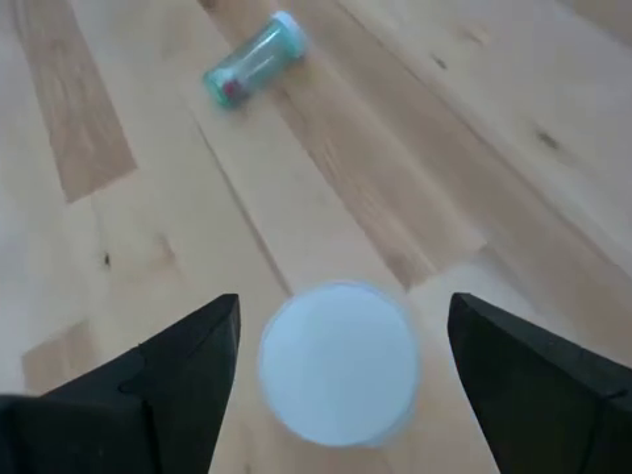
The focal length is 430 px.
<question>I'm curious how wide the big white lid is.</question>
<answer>About 45mm.</answer>
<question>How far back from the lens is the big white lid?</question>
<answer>119mm from the camera.</answer>
